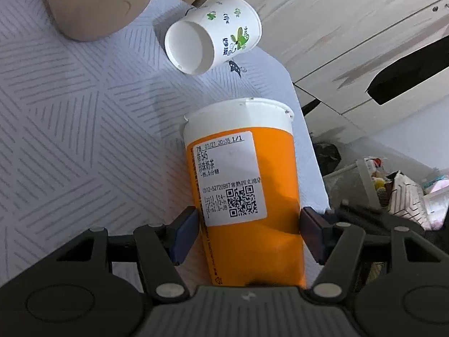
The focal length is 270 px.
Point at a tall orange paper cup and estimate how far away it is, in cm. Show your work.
Pixel: (240, 152)
Endpoints: (194, 197), (298, 190)
Span in pixels = sqrt((298 - 194)**2 + (197 - 190)**2) = 104 px
Physical span ~ 5.8 cm
Distance = focal length * physical span / span in pixels = 270 * 5.8 / 104 = 15.1 cm
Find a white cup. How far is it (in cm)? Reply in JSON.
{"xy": [224, 29], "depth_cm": 20.7}
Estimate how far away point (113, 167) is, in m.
0.146
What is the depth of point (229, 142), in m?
0.140
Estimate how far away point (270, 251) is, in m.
0.132
